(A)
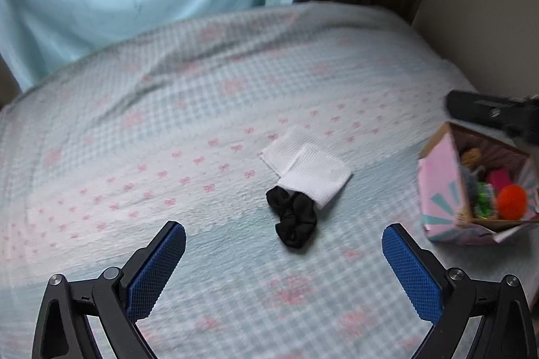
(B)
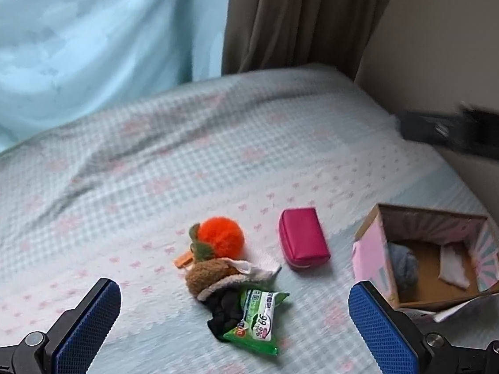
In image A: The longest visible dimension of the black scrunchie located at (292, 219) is 0.075 m.
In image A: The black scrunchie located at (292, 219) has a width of 0.049 m.
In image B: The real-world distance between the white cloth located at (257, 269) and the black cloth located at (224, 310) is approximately 0.075 m.
